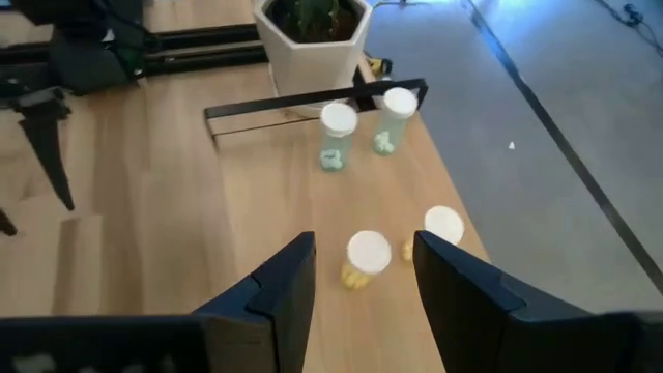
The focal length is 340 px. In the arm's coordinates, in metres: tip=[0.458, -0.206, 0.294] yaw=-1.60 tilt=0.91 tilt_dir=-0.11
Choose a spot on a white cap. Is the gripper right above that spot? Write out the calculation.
White cap: pixel (339, 118)
Spot straight below the gripper: (331, 322)
Offset right in the picture ≈ -0.002 m
Offset up in the picture ≈ 0.130 m
Picture right, in the arm's axes = (cos(yaw), sin(yaw)) = (cos(-1.60), sin(-1.60)) = (-0.029, -1.000)
Picture up, in the arm's axes = (-sin(yaw), cos(yaw)) = (1.000, -0.029)
Move = offset right * picture right + offset up * picture up = -0.002 * (-0.029, -1.000) + 0.130 * (1.000, -0.029) = (0.130, -0.002) m
New position = tip + move = (0.458, -0.206) + (0.130, -0.002) = (0.588, -0.208) m
Distance to move = sqrt(0.130^2 + (-0.002)^2) = 0.130 m
Lined up (within 0.02 m)? 0.130 >= 0.02, so no
